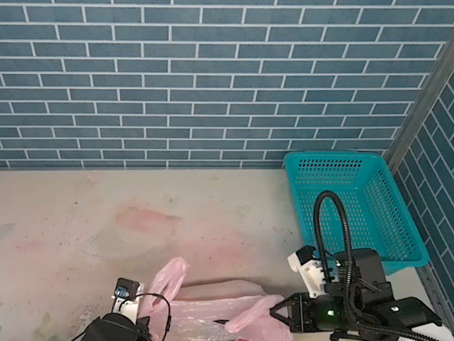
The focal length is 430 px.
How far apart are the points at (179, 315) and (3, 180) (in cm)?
70.8
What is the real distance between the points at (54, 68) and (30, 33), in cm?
9.1
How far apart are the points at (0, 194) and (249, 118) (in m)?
0.711
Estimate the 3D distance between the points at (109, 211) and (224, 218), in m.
0.305
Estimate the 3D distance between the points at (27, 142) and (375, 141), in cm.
97.2
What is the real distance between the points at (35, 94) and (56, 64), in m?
0.110
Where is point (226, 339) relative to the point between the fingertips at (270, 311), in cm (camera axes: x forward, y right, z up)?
-4.0, -8.9, -4.1
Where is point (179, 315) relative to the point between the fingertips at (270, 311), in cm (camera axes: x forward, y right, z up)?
-0.7, -17.1, -0.7
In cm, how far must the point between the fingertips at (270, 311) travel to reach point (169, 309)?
23.0
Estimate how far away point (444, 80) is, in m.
1.026
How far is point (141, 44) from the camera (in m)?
0.985
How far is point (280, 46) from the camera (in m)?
0.987
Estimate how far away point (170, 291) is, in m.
0.779
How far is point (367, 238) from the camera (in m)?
1.094
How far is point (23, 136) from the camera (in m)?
1.192
